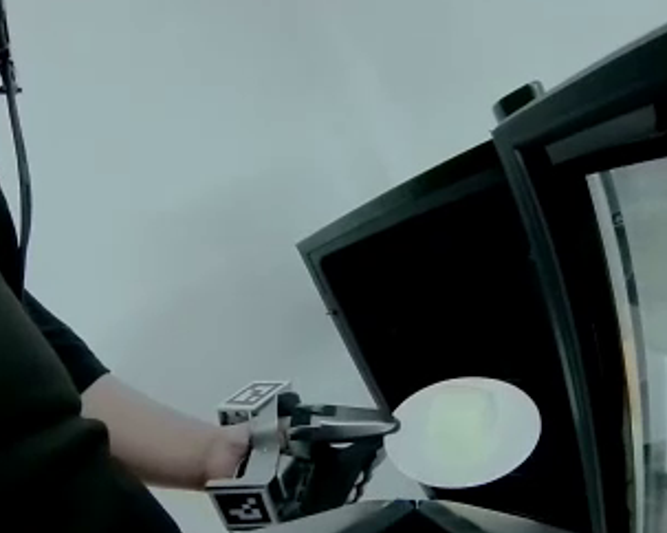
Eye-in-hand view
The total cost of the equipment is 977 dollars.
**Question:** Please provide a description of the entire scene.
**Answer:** A person in dark clothing extends an arm and holds a gripper device bearing black-and-white square markers. The gripper is beside a pale oval object, in front of a dark, boxy structure with an open panel. The background is a plain, greyish surface.

**Question:** Compute the depth of the plate at [467, 432] in camera coordinates. (in cm) Number only.
**Answer:** 26.2

**Question:** Work out which of point [144, 423] and point [509, 100] is closer to the camera.
**Answer:** point [509, 100]

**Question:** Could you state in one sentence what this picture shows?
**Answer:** The picture shows a person using a hand-held gripper next to a pale, plate-like object in front of a dark, open, box-shaped structure.

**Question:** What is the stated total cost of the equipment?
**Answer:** 977 dollars

